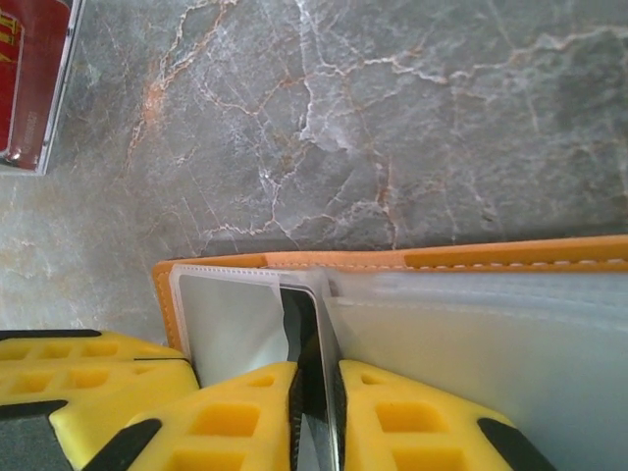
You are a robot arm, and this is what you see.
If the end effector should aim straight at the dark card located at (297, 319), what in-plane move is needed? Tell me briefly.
0.2 in to the left and 0.5 in up.

